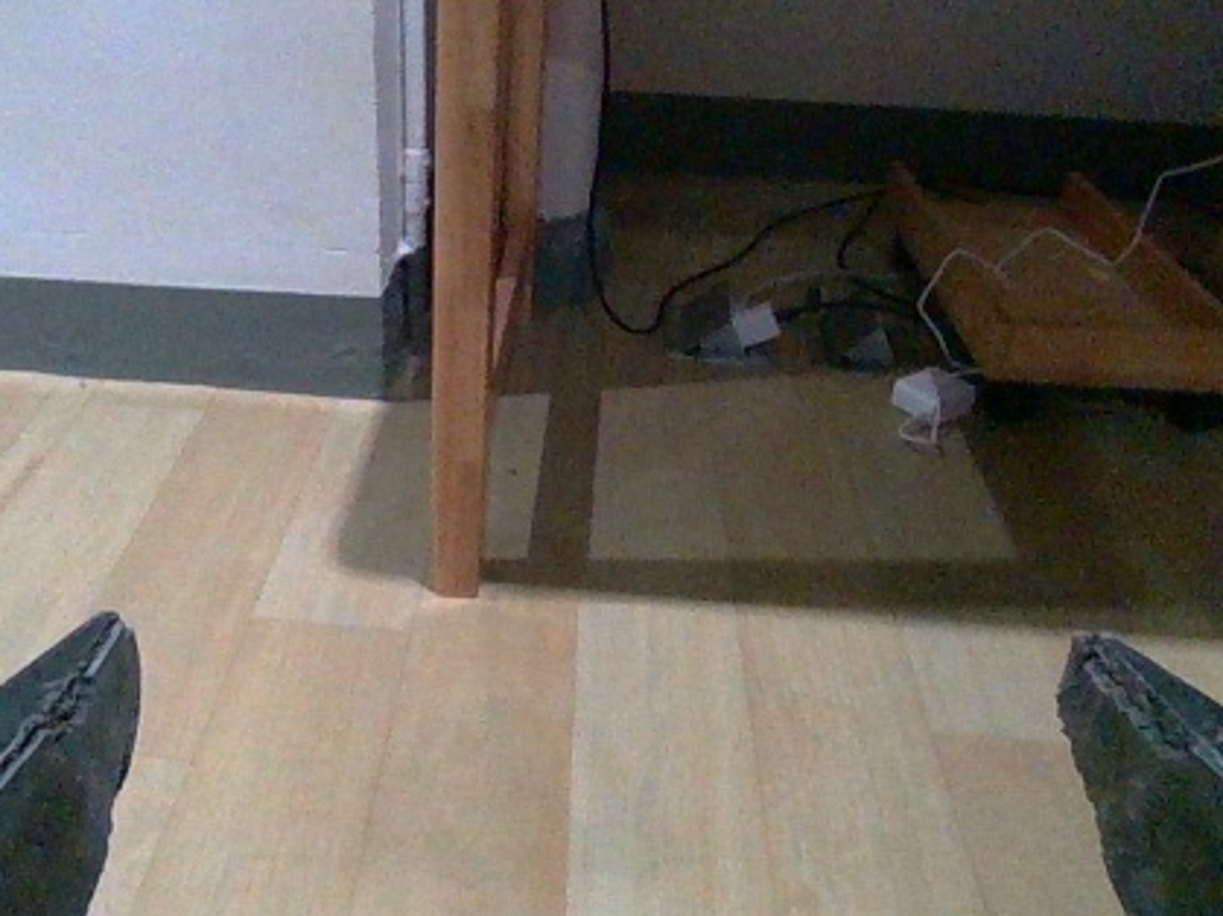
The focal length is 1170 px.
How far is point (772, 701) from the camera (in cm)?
80.2
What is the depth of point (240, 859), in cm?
68.6
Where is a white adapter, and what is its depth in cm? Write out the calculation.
Position in the image: (935, 392)
Edges: (898, 384), (970, 408)
Apparent size = √((970 - 898)² + (408 - 384)²) = 76 px
Physical size ≈ 7.2 cm
Depth = focal length · physical size / apparent size = 1170 · 7.2 / 76 = 110.8 cm
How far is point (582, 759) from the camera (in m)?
0.752
